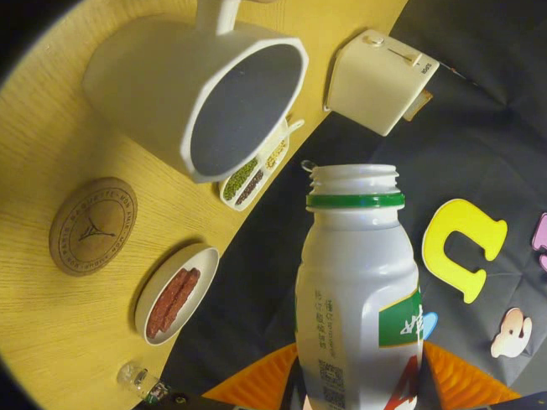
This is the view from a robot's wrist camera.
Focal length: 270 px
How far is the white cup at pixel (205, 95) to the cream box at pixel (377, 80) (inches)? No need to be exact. Roughly 18 inches.
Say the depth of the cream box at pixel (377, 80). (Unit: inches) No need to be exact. Roughly 17 inches.
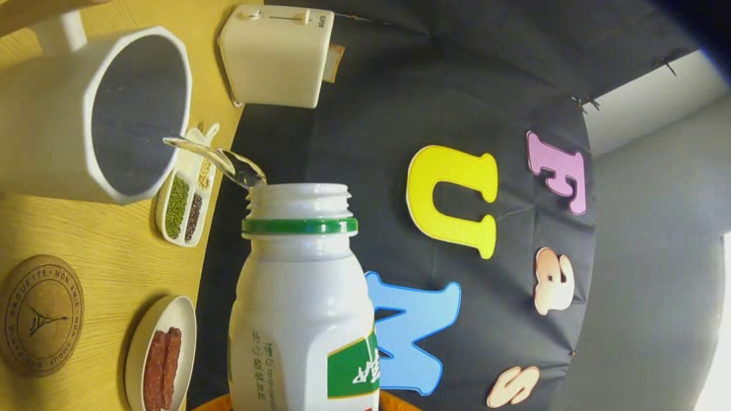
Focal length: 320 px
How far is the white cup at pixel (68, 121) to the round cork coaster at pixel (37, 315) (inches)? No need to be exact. Roughly 7 inches.
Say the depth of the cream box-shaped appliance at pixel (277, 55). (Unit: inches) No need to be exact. Roughly 18 inches.
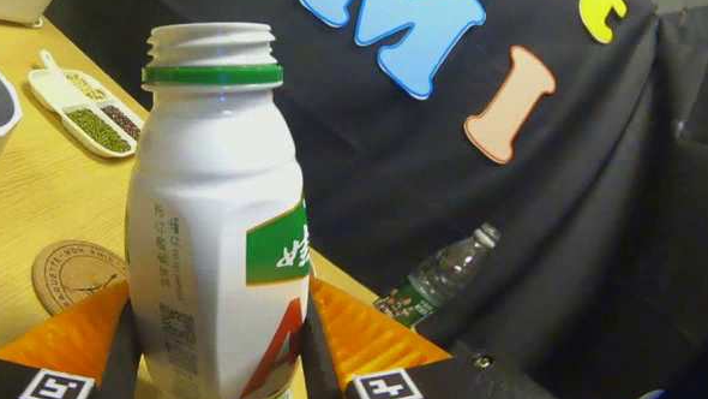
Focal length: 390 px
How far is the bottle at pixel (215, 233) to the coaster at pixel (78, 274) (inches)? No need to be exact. Roughly 8 inches.
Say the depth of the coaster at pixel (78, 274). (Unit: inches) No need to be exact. Roughly 8 inches.
